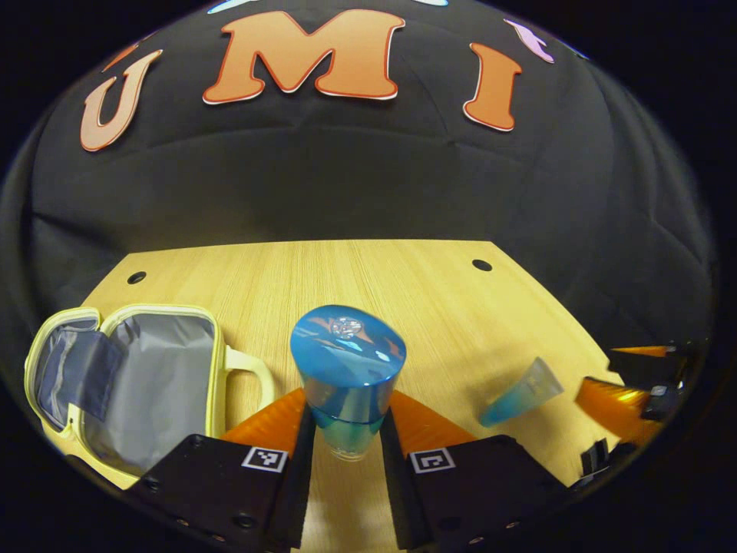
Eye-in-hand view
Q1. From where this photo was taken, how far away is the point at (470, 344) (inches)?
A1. ~12.9 in.

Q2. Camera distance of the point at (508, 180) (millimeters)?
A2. ~481 mm.

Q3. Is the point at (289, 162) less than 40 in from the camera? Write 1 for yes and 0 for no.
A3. 1

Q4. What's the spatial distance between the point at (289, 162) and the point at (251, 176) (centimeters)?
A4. ~8.6 cm.

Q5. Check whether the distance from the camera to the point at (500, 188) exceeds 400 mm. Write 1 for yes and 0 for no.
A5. 1

